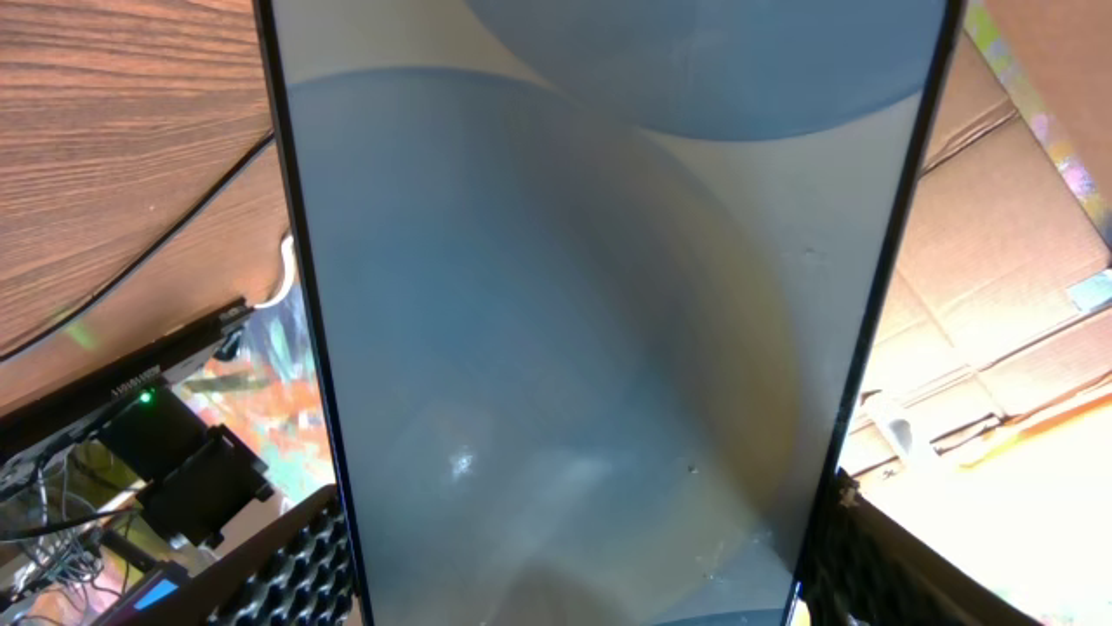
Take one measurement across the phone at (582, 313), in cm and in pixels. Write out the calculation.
Actual size: about 7.4 cm
Endpoints: (308, 313), (878, 313)
Size in pixels = 878 - 308 = 570 px
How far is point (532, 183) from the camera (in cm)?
6.6
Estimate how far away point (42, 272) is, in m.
0.280
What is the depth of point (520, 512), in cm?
8.5
